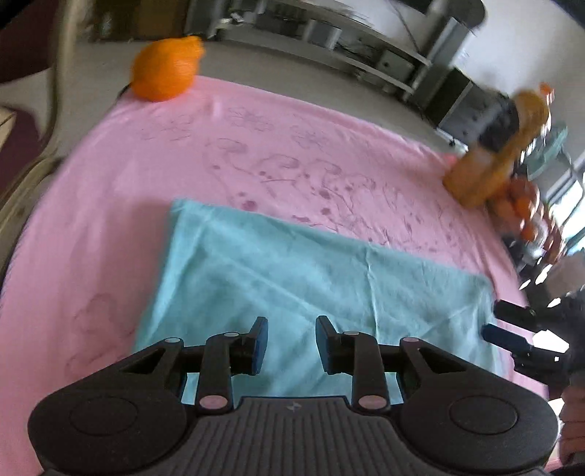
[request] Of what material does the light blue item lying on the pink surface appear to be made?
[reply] Soft woven fabric
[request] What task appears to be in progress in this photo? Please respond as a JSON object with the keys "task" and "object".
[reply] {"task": "handling or folding cloth", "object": "light blue cloth"}
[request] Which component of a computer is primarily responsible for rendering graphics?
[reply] The graphics processing unit (GPU)
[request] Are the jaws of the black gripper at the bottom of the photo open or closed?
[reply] Open
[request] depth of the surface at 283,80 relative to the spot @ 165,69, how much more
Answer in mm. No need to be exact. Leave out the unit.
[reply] 1120
